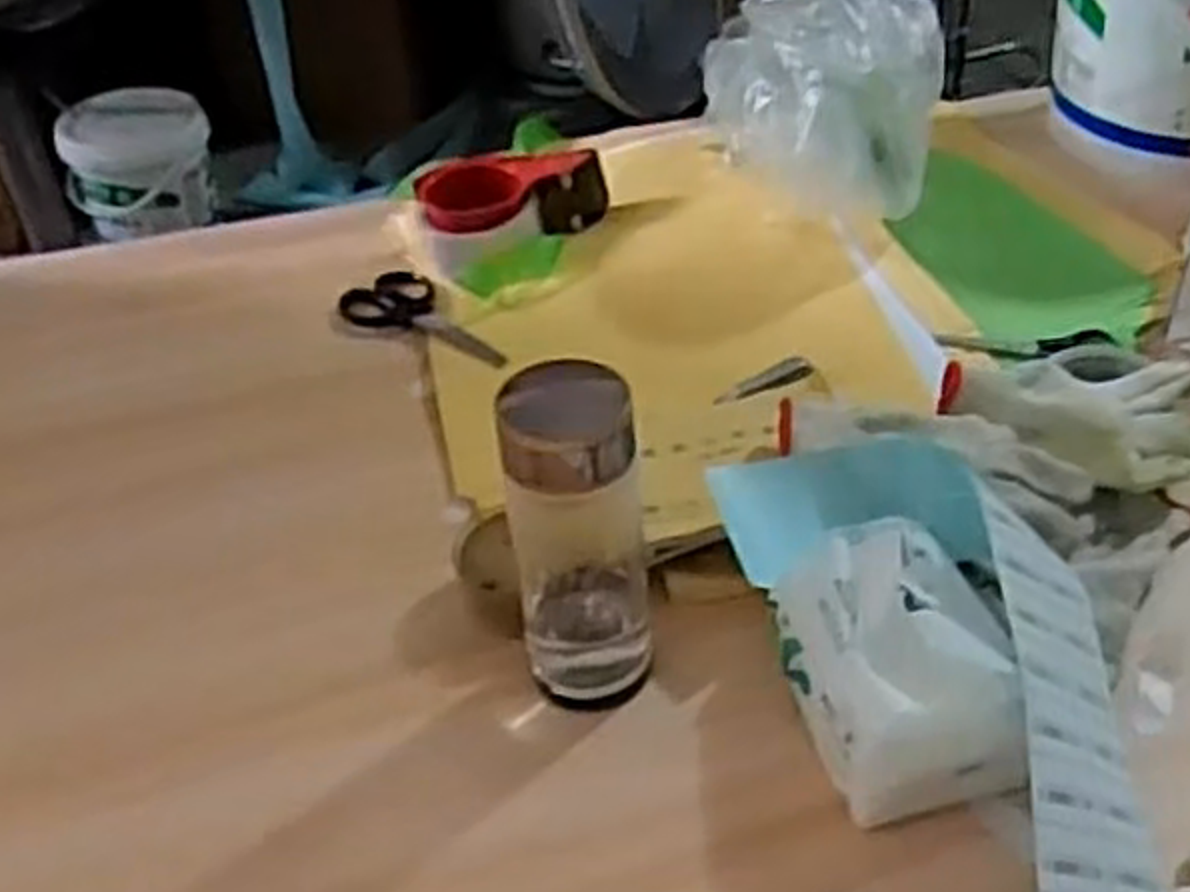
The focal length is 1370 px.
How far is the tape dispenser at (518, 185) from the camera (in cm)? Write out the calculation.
Opposite edges: (414, 202), (608, 189)
Physical size ≈ 15.1 cm
Size in the image = √((608 - 414)² + (202 - 189)²) = 194 px
Depth = focal length × physical size / size in the image = 1370 × 15.1 / 194 = 106.6 cm
